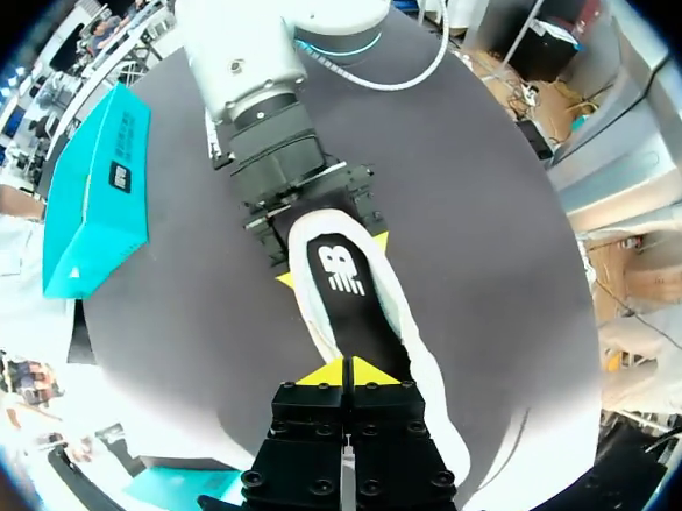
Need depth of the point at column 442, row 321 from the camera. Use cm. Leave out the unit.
26.9

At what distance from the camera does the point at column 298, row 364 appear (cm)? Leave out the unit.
27.7

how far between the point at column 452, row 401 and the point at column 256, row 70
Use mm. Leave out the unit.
409

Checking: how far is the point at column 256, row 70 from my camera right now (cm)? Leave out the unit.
14.9

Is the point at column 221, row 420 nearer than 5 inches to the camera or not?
no

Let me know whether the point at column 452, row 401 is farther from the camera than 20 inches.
no

